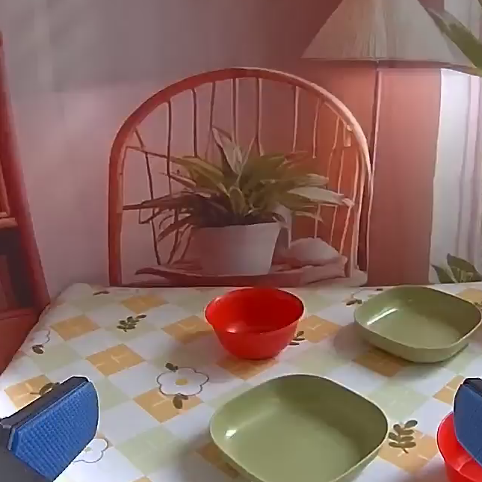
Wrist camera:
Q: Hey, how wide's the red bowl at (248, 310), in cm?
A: Probably around 10.5 cm.
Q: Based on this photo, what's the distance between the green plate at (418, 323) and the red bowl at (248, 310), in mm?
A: Approximately 219 mm.
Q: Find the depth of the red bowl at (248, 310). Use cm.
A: It's about 69.5 cm away.
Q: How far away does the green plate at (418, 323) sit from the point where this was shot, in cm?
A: Roughly 69.9 cm.
